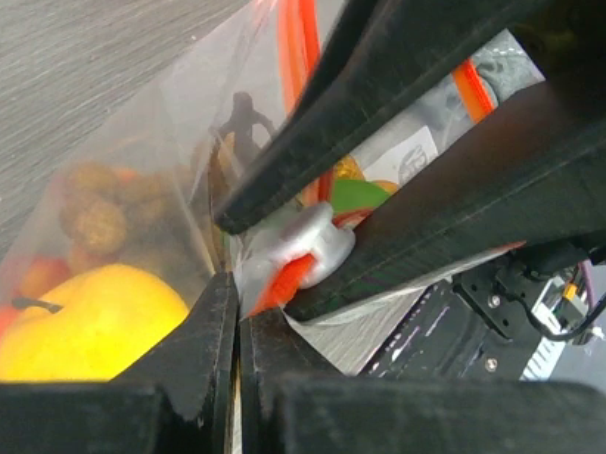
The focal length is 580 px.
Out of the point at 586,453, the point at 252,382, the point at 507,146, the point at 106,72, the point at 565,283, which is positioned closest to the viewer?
the point at 586,453

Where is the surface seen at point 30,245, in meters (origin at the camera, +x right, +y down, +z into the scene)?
(-0.173, 0.012, 0.350)

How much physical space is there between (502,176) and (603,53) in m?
0.04

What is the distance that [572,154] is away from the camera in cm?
8.8

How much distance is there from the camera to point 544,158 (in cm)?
9.1

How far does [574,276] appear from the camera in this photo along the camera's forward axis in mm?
604

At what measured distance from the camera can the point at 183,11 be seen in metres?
0.49

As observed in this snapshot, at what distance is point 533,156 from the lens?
3.71 inches

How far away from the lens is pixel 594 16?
11.0cm

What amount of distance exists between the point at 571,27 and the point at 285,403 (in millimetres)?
106

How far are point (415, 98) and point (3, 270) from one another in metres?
0.32

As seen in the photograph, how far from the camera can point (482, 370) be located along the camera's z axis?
0.49m

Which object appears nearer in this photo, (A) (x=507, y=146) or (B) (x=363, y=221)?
(A) (x=507, y=146)

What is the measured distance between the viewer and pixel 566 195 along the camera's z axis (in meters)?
0.09

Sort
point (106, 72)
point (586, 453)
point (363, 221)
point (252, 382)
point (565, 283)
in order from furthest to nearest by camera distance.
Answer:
point (565, 283)
point (106, 72)
point (363, 221)
point (252, 382)
point (586, 453)

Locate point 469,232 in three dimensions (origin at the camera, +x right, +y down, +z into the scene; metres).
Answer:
(0.028, 0.001, 0.100)

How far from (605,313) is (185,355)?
0.61 m

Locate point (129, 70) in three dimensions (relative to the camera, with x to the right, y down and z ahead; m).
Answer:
(-0.136, -0.123, 0.439)

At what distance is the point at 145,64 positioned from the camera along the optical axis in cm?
44.9

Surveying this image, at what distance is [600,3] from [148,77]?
0.39 m

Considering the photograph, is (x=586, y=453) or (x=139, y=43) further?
(x=139, y=43)

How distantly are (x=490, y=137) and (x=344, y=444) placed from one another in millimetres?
98

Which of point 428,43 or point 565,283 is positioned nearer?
point 428,43
